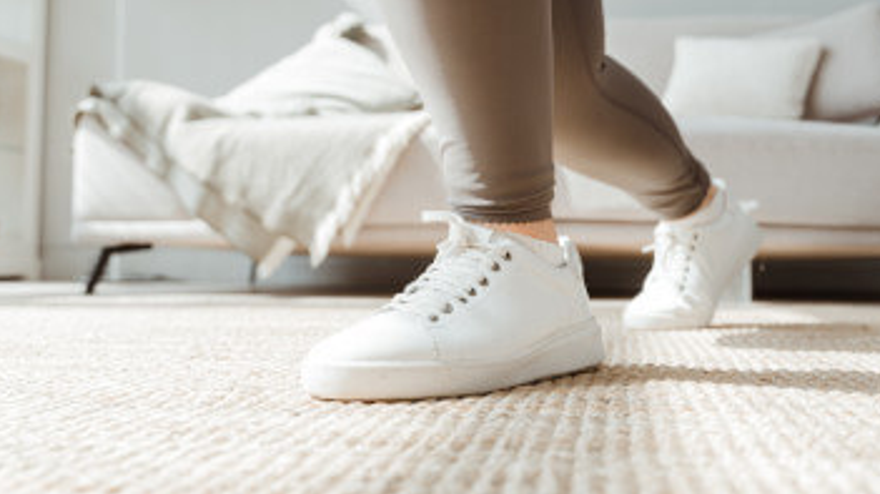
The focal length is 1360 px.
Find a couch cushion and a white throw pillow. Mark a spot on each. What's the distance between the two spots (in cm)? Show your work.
Couch cushion: pixel (793, 174), depth ≈ 251.9 cm
White throw pillow: pixel (743, 76), depth ≈ 297.0 cm
Gap in the image plane ≈ 22.2 cm
Depth gap = 297.0 - 251.9 = 45.1 cm
Total distance = √(gap in the image plane² + depth gap²) = √(22.2² + 45.1²) = 50.3 cm
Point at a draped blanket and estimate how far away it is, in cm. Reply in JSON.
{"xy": [277, 141], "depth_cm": 265.7}
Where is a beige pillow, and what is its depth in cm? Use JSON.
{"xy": [856, 66], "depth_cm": 294.7}
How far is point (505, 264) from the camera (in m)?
1.421
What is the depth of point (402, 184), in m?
2.603
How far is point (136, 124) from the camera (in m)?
2.712
